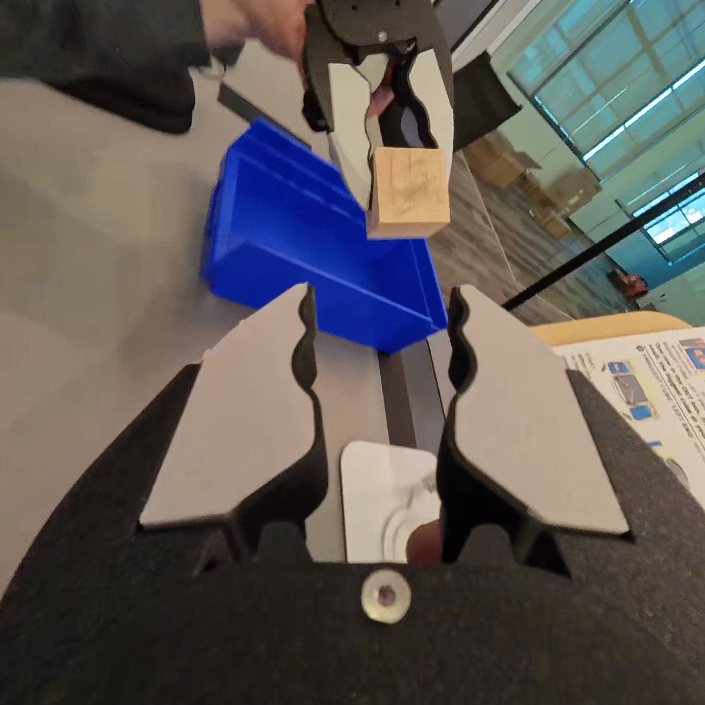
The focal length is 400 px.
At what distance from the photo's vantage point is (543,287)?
1.760 m

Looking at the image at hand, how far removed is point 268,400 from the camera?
84mm

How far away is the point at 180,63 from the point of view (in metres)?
0.310

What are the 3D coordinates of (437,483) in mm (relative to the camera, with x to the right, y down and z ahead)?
(18, 27, 83)

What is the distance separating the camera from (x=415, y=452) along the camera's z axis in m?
0.510

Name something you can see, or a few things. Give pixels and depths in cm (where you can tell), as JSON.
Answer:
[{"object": "white plate", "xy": [386, 504], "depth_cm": 44.2}, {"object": "cube", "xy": [409, 191], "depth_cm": 26.0}, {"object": "blue bin", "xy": [299, 253]}, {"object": "grey table", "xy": [37, 284], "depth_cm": 33.9}]

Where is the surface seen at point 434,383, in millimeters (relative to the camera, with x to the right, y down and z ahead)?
(131, 46, 614)

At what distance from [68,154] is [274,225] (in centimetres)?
22.9

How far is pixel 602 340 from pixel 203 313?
0.400 metres

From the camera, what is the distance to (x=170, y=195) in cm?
46.7

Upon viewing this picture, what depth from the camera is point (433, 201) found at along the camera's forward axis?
0.263 metres

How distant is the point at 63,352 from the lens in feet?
1.077

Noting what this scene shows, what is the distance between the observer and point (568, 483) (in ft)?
0.217

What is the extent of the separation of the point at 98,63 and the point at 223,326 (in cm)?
23.4

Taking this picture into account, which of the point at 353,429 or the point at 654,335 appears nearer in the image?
the point at 654,335

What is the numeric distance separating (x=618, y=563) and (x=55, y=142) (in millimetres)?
540
